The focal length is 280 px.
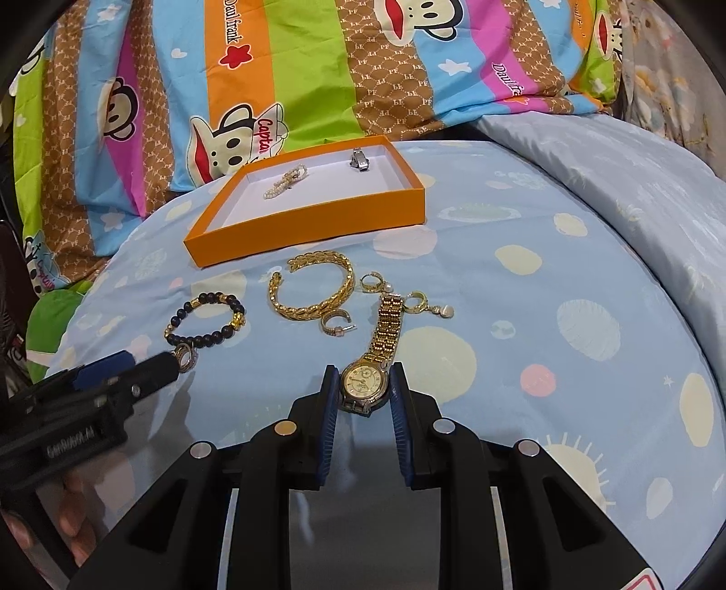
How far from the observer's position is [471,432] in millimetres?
69

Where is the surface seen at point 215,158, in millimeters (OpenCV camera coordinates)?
(-274, -270, 412)

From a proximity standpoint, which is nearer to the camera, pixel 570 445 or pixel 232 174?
pixel 570 445

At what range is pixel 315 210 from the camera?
0.200 meters

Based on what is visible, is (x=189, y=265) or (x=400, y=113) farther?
(x=400, y=113)

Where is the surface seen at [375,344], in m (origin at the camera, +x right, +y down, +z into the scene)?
(0.005, 0.020, 0.141)

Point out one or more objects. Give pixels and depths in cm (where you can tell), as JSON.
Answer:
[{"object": "striped cartoon-monkey quilt", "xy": [318, 68], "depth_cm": 37.3}, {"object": "pale blue duvet", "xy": [613, 191]}, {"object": "gold watch", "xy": [365, 384], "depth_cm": 12.1}, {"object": "silver ring pendant", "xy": [185, 356]}, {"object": "black bead bracelet", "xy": [207, 318]}, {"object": "gold chain bracelet", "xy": [318, 291]}]

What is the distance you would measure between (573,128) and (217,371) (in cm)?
58.7

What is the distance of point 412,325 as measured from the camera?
152 millimetres

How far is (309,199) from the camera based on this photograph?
0.921 ft

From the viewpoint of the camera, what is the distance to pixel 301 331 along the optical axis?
162mm

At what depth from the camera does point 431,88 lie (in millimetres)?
380

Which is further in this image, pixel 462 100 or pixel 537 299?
pixel 462 100

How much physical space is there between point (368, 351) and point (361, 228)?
11.0 cm

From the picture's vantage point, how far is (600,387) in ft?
0.339

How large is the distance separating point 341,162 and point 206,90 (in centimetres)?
34.6

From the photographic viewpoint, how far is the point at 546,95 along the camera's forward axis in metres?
0.385

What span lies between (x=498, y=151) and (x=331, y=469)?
0.426m
